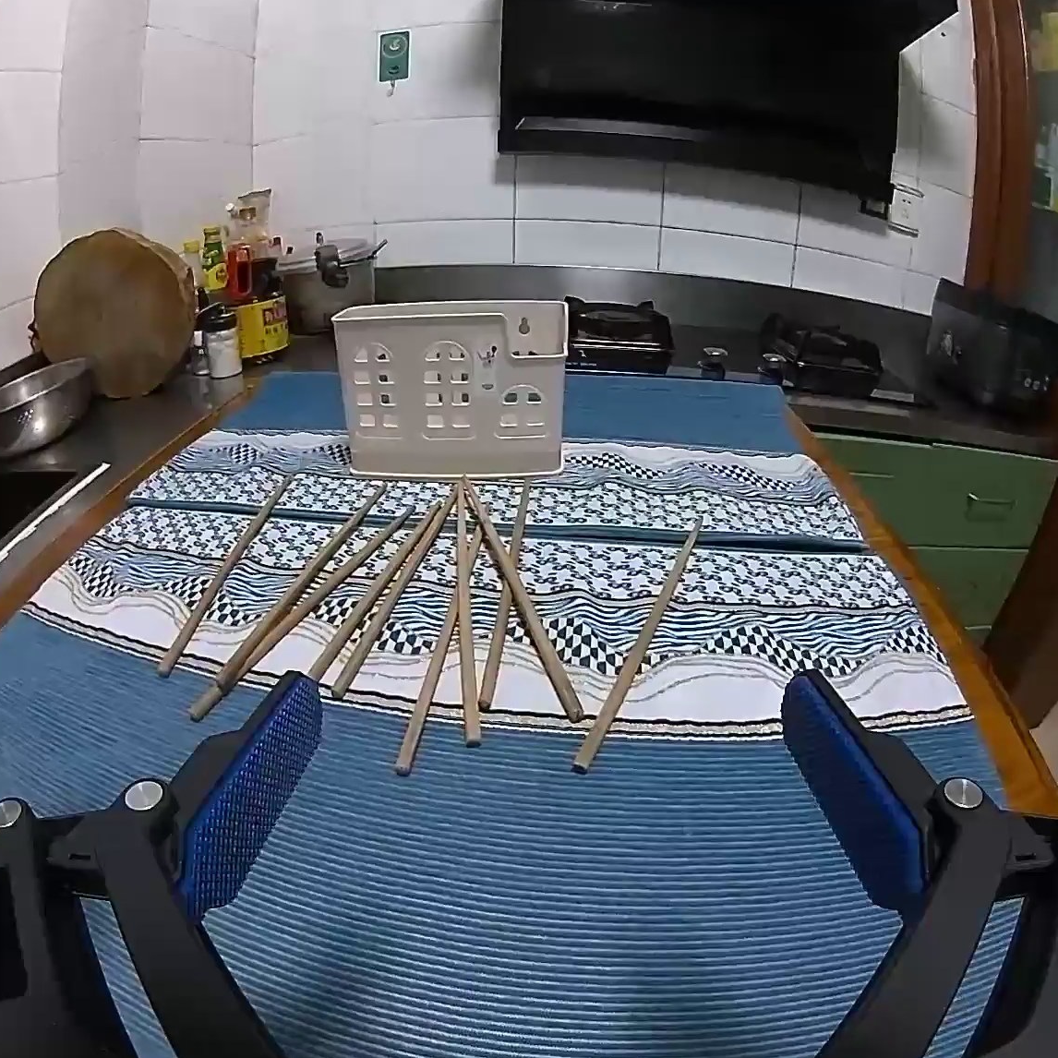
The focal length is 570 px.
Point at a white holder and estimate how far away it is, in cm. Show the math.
Position in the image: (448, 386)
Edges: (342, 389), (562, 389)
Span in pixels = 562 - 342 = 220 px
Physical span ~ 18.6 cm
Depth = focal length * physical span / span in pixels = 570 * 18.6 / 220 = 48.2 cm
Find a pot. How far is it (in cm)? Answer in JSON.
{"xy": [330, 278], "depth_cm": 93.1}
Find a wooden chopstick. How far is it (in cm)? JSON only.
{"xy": [679, 565], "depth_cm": 37.8}
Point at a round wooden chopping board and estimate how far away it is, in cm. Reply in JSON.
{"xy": [114, 298], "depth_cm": 69.3}
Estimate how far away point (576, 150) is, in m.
1.02
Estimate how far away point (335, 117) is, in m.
1.02
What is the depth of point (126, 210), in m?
0.69
